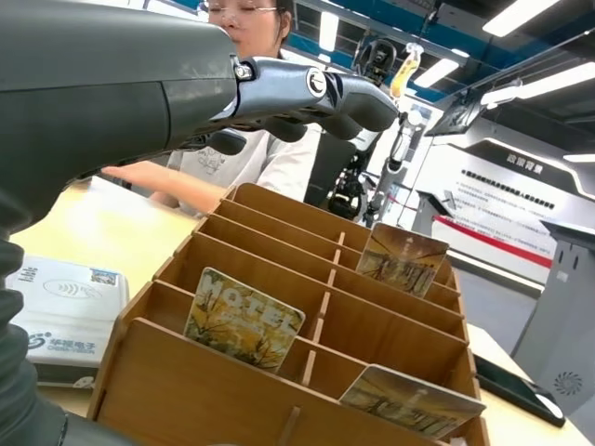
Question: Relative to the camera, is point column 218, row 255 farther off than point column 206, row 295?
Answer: Yep

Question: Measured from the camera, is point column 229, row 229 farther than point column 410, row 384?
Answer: Yep

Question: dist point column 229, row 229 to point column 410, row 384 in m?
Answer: 0.16

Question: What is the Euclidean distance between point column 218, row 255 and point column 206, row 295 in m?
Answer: 0.07

